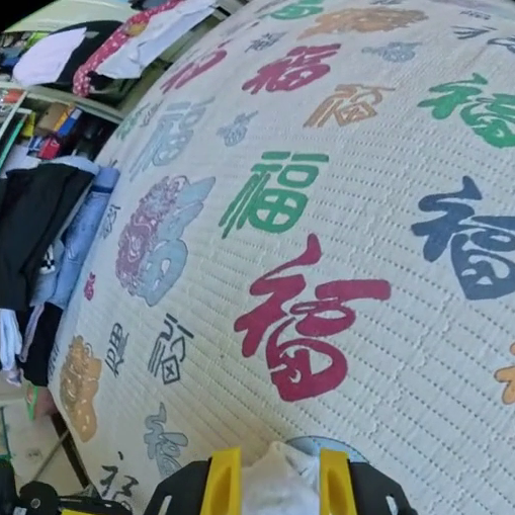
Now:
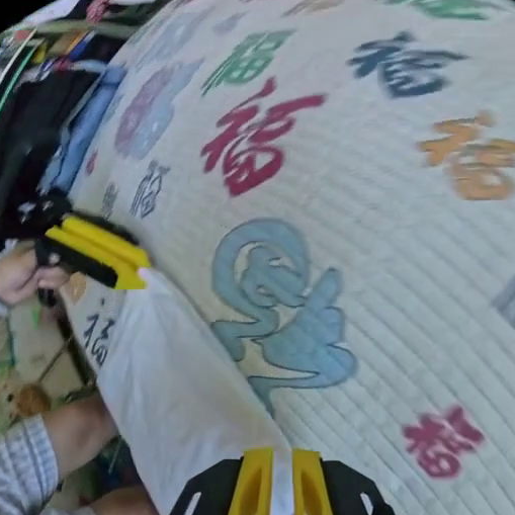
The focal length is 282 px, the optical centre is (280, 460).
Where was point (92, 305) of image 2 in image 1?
[108, 454]
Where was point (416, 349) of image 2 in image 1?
out of view
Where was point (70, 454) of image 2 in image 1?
out of view
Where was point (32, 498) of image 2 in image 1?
out of view
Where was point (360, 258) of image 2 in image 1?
[434, 498]
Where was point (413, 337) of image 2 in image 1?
out of view
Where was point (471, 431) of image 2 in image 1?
out of view
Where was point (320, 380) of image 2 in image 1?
out of view
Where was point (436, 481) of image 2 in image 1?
out of view
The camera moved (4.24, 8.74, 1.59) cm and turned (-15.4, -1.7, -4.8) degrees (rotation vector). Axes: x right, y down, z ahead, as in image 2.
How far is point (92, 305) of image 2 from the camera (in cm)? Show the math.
In image 1: (108, 454)
Lens distortion: too large to triangulate
Depth ≈ 27.0 cm
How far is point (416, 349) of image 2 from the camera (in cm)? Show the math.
In image 1: out of view, so can't triangulate
Depth ≈ 11.7 cm
